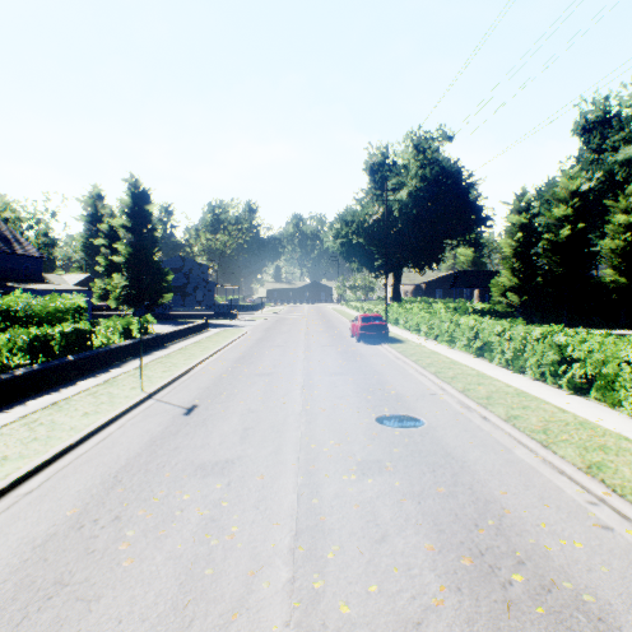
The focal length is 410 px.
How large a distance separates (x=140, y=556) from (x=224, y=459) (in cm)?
272

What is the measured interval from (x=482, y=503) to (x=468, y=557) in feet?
4.41

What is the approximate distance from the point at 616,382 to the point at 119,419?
39.3 ft

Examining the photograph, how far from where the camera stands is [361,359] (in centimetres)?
1819

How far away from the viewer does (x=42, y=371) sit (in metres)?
12.2

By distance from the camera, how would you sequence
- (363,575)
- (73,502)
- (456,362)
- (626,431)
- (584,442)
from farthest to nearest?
1. (456,362)
2. (626,431)
3. (584,442)
4. (73,502)
5. (363,575)

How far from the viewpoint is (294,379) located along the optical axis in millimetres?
14135

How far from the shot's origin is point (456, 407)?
35.1 ft

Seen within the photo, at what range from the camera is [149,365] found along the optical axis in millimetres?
16381

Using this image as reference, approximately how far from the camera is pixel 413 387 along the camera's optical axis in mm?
12843

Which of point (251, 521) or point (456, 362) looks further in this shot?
point (456, 362)

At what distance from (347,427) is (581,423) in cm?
510

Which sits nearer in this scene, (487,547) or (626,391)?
(487,547)

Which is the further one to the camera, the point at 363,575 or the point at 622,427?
the point at 622,427

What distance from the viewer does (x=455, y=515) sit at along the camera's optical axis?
5.49 m

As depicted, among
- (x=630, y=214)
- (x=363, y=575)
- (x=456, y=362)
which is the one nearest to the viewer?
(x=363, y=575)

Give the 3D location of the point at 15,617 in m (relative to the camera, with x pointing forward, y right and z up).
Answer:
(3.74, -2.77, -2.78)

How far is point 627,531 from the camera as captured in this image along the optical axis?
4932 millimetres

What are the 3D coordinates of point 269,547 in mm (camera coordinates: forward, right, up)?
(4782, -548, -2707)

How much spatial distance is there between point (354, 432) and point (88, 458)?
514 centimetres

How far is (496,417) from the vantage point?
944cm

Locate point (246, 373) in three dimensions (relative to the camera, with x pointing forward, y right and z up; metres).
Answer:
(15.08, -2.59, -2.16)

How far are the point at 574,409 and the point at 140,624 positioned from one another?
10.2m
